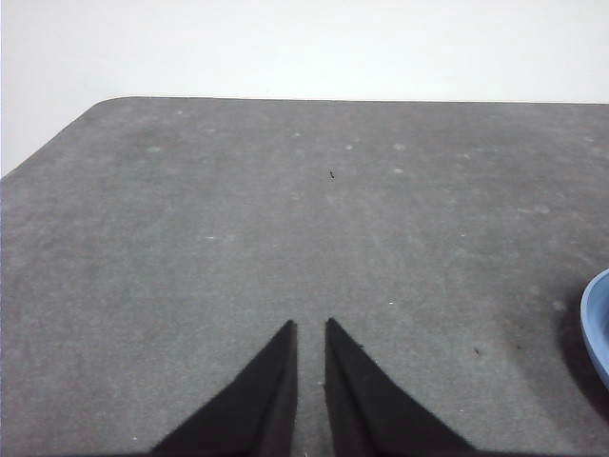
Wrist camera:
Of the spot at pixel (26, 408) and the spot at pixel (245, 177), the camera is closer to the spot at pixel (26, 408).
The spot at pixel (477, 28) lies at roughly 67.9 centimeters from the camera.
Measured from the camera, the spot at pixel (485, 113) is 68.5 centimeters away.
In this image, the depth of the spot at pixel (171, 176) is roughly 47.9 centimeters.
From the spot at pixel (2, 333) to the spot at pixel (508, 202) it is 44.3 centimeters.
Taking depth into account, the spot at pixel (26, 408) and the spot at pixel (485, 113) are 68.3 centimeters apart.
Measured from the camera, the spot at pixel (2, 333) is 27.9 centimeters away.
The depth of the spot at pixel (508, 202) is 44.3 centimeters.
